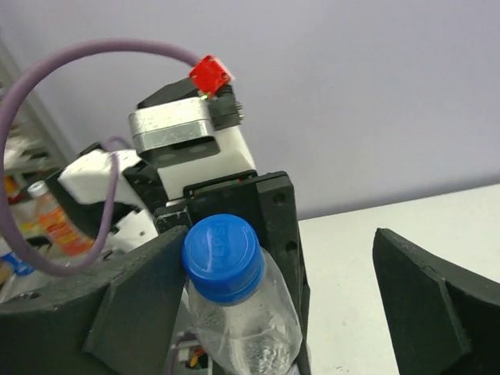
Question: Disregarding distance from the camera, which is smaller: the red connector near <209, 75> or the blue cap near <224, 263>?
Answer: the red connector

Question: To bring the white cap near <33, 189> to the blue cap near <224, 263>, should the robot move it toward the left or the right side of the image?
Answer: right

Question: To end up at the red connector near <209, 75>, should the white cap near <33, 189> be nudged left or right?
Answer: right

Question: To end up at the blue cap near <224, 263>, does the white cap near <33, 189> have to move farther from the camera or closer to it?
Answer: closer

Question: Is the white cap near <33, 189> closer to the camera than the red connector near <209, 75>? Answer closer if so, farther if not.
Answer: farther

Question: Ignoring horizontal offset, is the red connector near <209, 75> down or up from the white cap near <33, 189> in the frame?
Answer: up

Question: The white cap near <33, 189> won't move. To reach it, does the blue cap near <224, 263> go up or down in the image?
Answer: up

